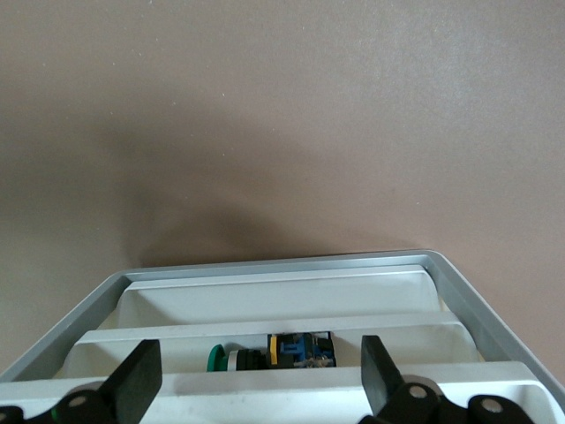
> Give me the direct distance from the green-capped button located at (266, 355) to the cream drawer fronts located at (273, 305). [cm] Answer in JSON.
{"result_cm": 7.9}
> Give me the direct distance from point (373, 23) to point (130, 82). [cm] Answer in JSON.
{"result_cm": 18.3}
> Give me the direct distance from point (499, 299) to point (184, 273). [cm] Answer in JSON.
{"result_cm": 27.5}
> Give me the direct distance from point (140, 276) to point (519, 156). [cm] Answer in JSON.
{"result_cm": 31.9}
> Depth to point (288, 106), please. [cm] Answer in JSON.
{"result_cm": 25.5}
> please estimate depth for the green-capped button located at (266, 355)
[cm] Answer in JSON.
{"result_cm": 20.4}
